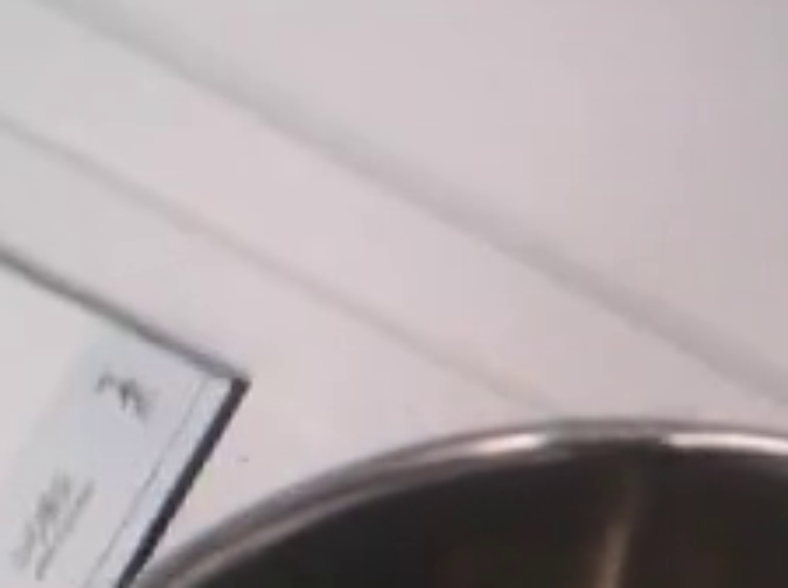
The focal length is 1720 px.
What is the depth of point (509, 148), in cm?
85.4
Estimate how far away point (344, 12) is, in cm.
83.9
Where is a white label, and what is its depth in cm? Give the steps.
Pixel: (113, 446)
Edges: (33, 439), (155, 514)
Size in the image = √((155 - 33)² + (514 - 439)²) = 143 px
Physical size ≈ 6.7 cm
Depth = focal length · physical size / size in the image = 1720 · 6.7 / 143 = 80.6 cm
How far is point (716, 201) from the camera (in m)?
0.873
